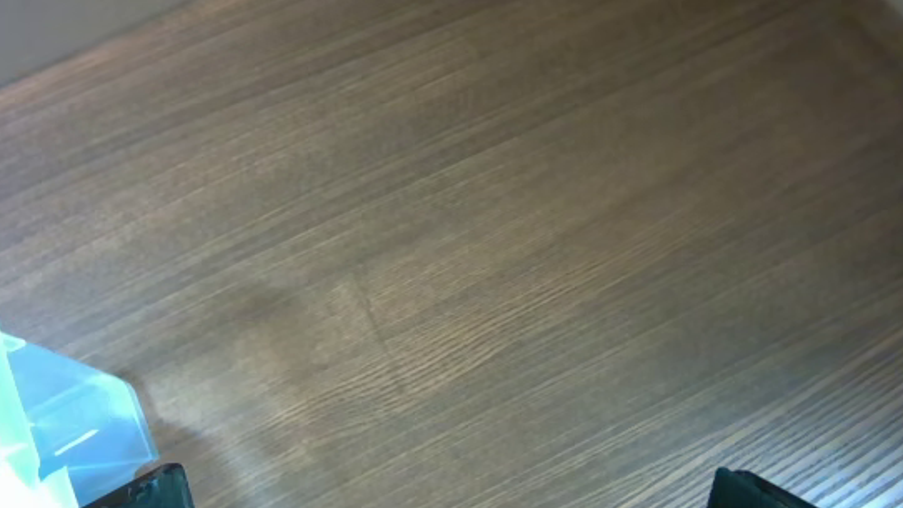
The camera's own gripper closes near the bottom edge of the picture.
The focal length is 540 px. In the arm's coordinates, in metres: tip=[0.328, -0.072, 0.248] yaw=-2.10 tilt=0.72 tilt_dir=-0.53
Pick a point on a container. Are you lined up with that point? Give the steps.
Container: at (40, 413)
Going straight down, the gripper lands at: (463, 467)
Offset right in the image ≈ -0.211 m
Offset up in the image ≈ 0.024 m
Image right, in the arm's axes = (cos(yaw), sin(yaw)) = (cos(-2.10), sin(-2.10)) = (-0.505, -0.863)
Image up, in the arm's axes = (-sin(yaw), cos(yaw)) = (0.863, -0.505)
Move = offset right · image right + offset up · image up = -0.211 · (-0.505, -0.863) + 0.024 · (0.863, -0.505) = (0.127, 0.170) m
Target = tip + move = (0.328, -0.072) + (0.127, 0.170) = (0.455, 0.098) m
Length of the move = √(0.127² + 0.170²) = 0.212 m
Lined up (within 0.02 m)? 0.212 ≥ 0.02, so no
